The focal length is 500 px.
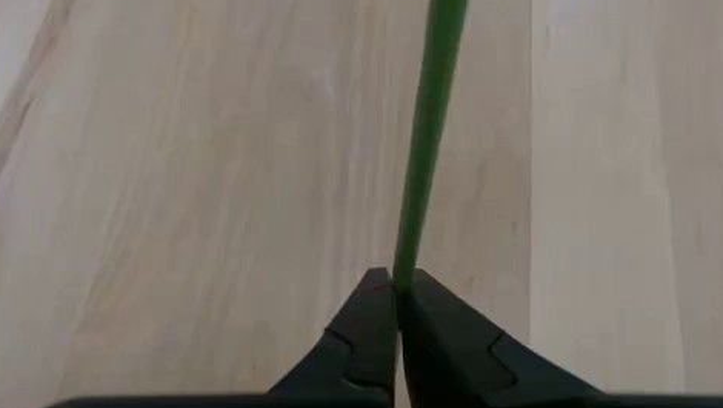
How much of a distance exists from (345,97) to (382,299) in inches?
4.44

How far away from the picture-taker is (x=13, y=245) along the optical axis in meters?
0.16

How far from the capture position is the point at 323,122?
0.18 meters

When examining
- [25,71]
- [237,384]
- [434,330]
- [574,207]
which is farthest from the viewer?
[25,71]

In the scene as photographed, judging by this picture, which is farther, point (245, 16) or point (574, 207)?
point (245, 16)

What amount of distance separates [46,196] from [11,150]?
25 millimetres

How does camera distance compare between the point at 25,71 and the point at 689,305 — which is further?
the point at 25,71

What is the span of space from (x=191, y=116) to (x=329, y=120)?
5.1 centimetres

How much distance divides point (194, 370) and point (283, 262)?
0.04m

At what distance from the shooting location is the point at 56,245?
0.537ft

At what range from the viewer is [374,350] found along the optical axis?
69 mm

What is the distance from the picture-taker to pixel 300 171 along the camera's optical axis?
174 mm

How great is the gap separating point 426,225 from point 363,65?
68mm

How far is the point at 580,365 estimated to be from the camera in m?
0.15

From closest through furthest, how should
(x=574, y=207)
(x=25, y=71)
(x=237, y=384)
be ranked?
(x=237, y=384)
(x=574, y=207)
(x=25, y=71)

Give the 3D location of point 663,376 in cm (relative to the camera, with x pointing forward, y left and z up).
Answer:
(14.9, -9.0, -5.2)

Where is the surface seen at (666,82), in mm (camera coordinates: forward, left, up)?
(188, -115, 46)

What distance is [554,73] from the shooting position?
0.621 feet

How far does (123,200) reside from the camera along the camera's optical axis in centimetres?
17.0

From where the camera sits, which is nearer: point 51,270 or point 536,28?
point 51,270

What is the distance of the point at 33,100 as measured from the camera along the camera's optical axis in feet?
0.61

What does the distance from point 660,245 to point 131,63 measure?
0.20m

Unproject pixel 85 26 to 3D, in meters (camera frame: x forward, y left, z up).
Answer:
(0.198, 0.113, 0.072)
